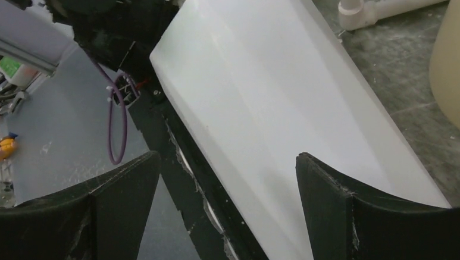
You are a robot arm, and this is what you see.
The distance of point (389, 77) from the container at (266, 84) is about 0.240 m.
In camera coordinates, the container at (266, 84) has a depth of 0.212 m.
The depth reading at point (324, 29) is 0.244 m.
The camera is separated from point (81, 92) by 0.643 m.
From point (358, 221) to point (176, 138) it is 0.423 m.
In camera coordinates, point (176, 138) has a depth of 0.474 m.
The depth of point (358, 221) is 0.073 m.
